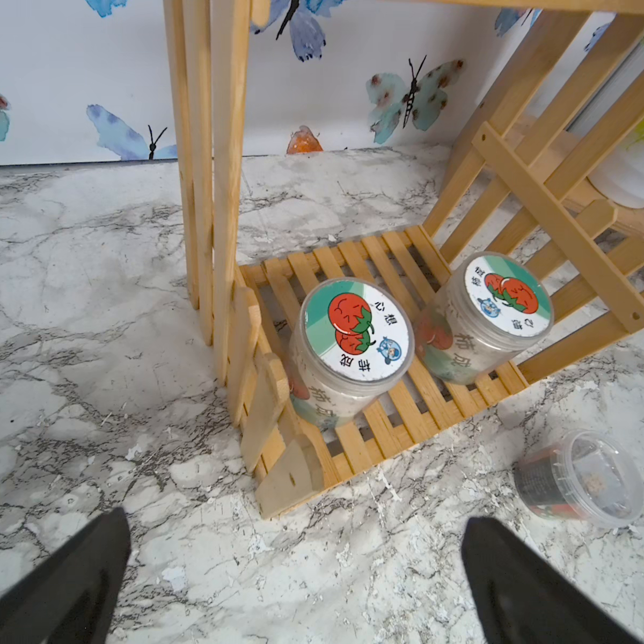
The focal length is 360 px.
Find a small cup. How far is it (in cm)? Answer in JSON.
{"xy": [577, 479], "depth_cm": 28.5}
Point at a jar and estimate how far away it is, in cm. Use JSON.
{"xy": [488, 316], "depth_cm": 27.5}
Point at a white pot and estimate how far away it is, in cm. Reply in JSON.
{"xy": [642, 173], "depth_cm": 40.7}
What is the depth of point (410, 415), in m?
0.32
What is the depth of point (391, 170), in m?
0.52
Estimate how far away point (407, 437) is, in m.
0.31
